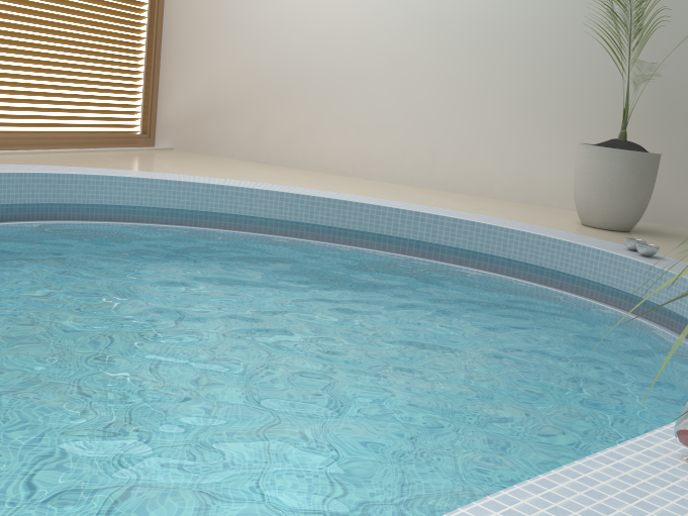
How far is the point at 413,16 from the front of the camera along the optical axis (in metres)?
8.46

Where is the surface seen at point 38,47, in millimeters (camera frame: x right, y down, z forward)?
(-2724, -1880, 8260)

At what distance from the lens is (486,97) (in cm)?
831

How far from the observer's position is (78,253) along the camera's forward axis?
5204mm

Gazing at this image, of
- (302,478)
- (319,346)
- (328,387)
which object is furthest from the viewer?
(319,346)

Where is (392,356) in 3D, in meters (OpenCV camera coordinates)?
(0.21, 0.42, 3.83)

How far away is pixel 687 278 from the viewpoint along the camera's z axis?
4.67m

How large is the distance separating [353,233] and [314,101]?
2.84m

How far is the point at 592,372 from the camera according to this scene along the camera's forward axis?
392 cm

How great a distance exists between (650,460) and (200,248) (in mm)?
4089

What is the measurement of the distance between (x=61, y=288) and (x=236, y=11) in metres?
5.42

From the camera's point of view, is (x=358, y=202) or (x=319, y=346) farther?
(x=358, y=202)

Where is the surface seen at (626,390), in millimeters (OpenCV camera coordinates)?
(1193, 558, 3705)

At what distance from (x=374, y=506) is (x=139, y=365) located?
1.31 metres

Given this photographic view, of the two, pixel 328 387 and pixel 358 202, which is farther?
pixel 358 202

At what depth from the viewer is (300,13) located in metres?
8.88

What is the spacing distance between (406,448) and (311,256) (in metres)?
3.14

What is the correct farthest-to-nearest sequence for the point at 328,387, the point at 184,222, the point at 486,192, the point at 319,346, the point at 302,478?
the point at 486,192 > the point at 184,222 > the point at 319,346 > the point at 328,387 > the point at 302,478

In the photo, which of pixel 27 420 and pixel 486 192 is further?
pixel 486 192

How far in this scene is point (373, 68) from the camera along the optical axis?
868 cm

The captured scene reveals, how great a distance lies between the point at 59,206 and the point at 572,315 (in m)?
3.48

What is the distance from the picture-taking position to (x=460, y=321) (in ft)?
15.0

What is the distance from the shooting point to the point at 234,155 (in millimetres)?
9351
